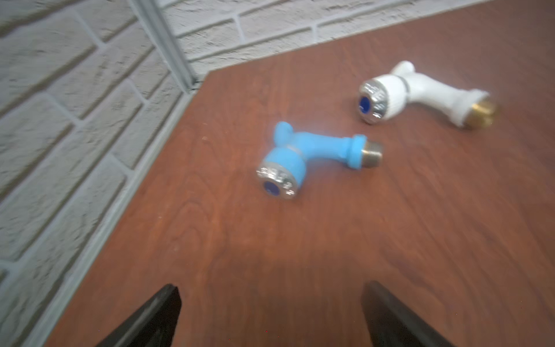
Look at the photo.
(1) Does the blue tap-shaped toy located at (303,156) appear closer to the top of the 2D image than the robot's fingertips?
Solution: Yes.
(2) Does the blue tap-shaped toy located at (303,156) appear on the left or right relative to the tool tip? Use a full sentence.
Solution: Aligning the TCP with the blue tap-shaped toy located at (303,156) requires a shift to the right.
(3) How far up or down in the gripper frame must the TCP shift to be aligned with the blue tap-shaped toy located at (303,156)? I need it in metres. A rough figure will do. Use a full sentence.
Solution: The TCP, moving up or down in the gripper's own frame to center on the blue tap-shaped toy located at (303,156), needs to go 0.03 m up.
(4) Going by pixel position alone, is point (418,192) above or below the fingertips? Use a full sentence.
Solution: In the photo, point (418,192) is above the fingertips.
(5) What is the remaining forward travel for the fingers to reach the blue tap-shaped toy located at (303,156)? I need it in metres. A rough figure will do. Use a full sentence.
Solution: Along the gripper's pointing direction, the blue tap-shaped toy located at (303,156) lies ahead of the fingertips by 0.10 m.
